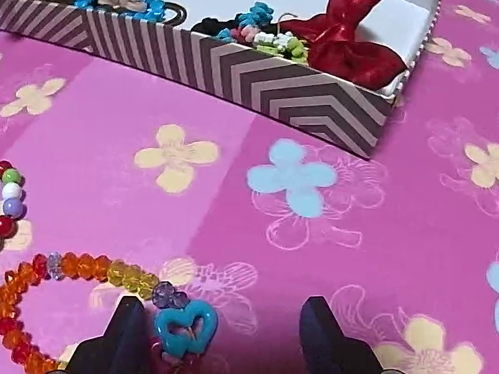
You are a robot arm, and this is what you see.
**Question:** If you pull the red bow at <369, 65> toward the centre of the photo, on which side of it are you, right or left?
**Answer:** left

**Question:** The gripper is over the red bow at <369, 65> and must go to the blue heart charm at <176, 344>. Which way across the image should it move, left or right?
**Answer:** left

